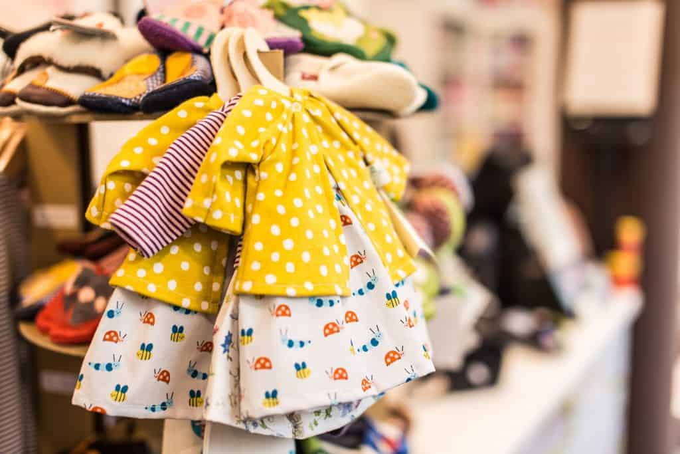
Range to the clothes hanger at (x=224, y=64)?
1005 millimeters
Looking at this picture, how long is the felt slipper at (x=84, y=47)?
152 millimeters
Which of the maroon and white striped garment and the felt slipper at (x=84, y=47) is at the front, depth-wise?
The maroon and white striped garment
How far off is the maroon and white striped garment at (x=167, y=189) from the felt slipper at (x=84, y=47)?
277 millimeters
